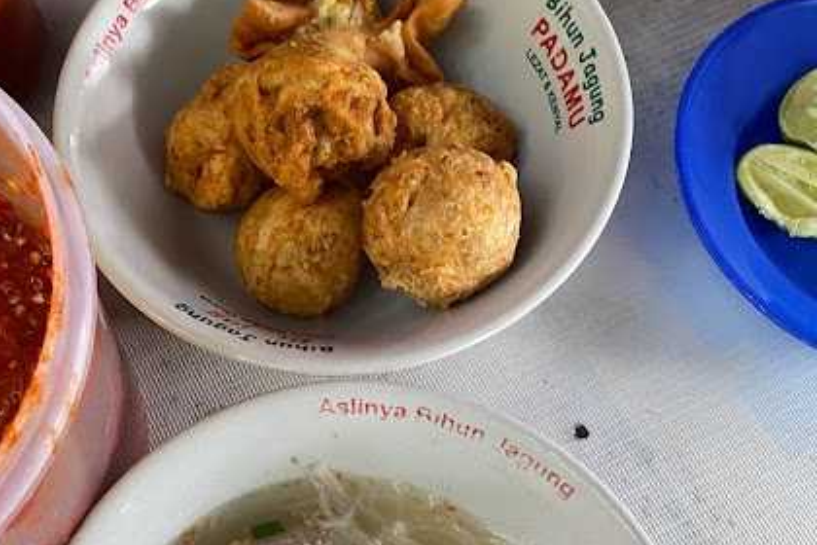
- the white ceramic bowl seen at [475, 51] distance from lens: 51 cm
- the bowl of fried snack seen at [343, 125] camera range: 47 cm
